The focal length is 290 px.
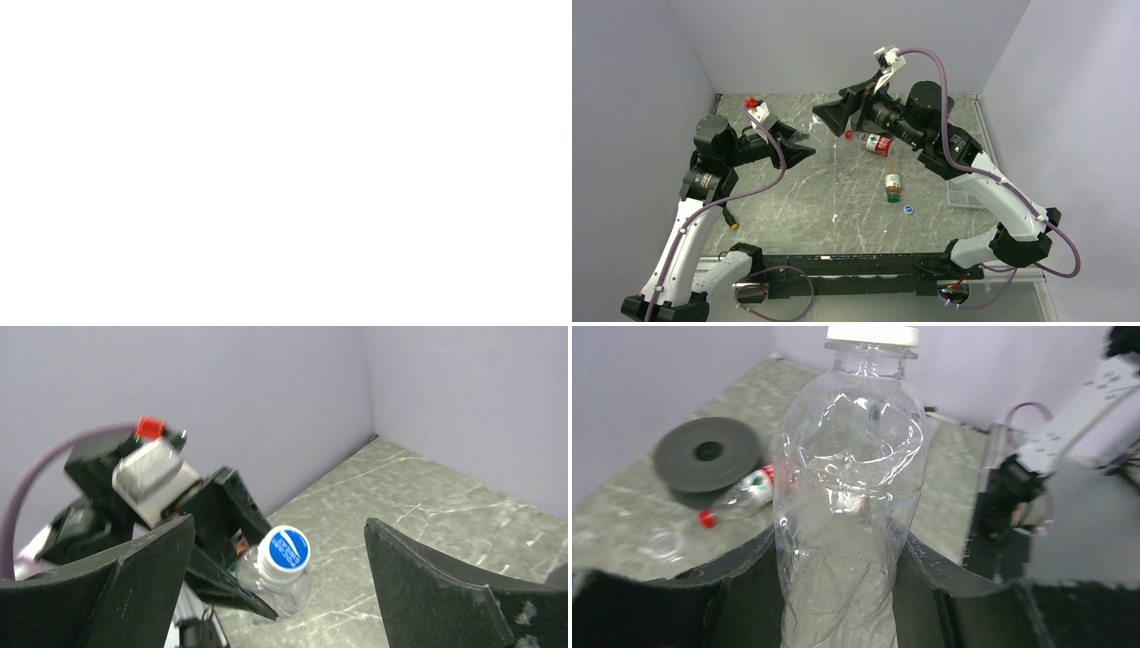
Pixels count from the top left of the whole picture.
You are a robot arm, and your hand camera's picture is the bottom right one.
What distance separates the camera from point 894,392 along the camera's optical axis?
0.308ft

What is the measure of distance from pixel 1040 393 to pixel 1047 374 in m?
0.050

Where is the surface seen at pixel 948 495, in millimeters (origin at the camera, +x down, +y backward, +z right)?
(15, -648, 210)

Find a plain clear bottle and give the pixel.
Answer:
(849, 494)

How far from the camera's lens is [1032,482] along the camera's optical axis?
0.508 metres

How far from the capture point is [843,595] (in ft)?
0.327

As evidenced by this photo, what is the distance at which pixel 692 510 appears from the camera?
0.557 m

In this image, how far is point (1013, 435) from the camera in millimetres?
797

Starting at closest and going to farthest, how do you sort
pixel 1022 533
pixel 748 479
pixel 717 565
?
pixel 717 565, pixel 748 479, pixel 1022 533

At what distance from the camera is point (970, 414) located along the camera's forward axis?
82.9cm

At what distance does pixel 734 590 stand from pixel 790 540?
3.4cm

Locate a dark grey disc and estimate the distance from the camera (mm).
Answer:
(706, 454), 585 mm

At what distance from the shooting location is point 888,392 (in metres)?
0.093

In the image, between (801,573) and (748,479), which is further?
(748,479)

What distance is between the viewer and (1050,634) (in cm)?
3.2

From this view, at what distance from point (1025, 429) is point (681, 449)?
853 mm

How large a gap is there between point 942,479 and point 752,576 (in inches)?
25.18

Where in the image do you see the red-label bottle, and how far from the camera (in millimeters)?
[746, 491], 538 millimeters

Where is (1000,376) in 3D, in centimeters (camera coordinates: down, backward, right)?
(-28.0, -72.2, 36.5)

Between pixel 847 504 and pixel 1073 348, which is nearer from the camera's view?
pixel 847 504
